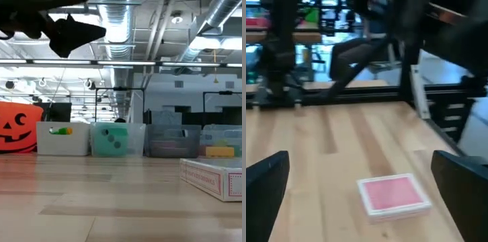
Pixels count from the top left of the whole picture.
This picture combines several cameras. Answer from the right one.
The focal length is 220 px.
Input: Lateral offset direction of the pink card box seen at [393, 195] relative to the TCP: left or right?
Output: right
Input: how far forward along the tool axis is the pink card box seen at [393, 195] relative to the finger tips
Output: 161 millimetres
